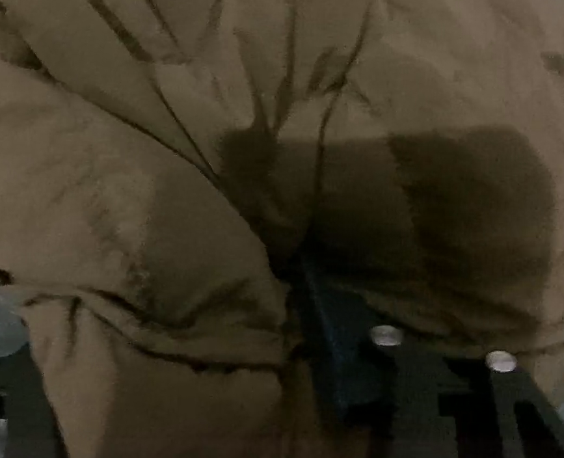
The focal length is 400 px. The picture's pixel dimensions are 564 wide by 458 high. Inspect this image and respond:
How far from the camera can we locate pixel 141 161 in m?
0.068

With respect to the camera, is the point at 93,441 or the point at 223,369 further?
the point at 223,369

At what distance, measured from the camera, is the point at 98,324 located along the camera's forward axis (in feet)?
0.208

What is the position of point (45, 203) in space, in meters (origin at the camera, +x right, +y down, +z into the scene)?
(-0.041, -0.003, 0.061)

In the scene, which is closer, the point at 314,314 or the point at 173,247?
the point at 173,247

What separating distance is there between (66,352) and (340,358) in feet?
0.168

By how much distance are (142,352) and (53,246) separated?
2.4 cm

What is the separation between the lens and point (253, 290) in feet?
0.263

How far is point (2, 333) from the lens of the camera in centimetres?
10.2

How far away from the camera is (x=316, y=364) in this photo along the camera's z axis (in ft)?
0.277

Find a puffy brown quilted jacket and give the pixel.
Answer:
[218, 40]

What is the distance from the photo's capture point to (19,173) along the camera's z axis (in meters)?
0.060

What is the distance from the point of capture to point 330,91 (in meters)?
0.085

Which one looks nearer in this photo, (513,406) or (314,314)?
(513,406)

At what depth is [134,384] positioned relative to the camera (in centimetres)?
6.1

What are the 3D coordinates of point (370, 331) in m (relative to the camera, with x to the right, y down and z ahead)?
(0.020, 0.023, 0.085)

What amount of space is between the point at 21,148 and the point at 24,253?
0.020 m
